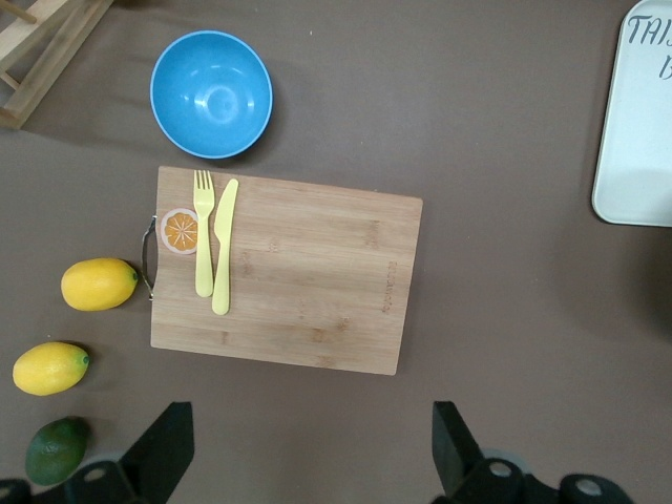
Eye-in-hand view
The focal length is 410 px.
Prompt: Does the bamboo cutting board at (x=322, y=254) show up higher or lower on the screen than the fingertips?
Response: Higher.

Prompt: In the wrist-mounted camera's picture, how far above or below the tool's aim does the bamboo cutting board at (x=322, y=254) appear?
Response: Up: 3.3 cm.

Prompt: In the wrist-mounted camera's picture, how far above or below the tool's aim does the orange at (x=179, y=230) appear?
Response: Up: 6.4 cm.

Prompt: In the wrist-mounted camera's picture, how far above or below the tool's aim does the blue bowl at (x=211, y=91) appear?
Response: Up: 23.0 cm.

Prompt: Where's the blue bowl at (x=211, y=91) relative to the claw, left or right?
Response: Left.

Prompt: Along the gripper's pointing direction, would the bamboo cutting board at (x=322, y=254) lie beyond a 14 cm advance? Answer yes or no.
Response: Yes.

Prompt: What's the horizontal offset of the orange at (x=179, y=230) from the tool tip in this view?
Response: Left: 19.1 cm.

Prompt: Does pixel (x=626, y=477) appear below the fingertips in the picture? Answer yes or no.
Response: Yes.

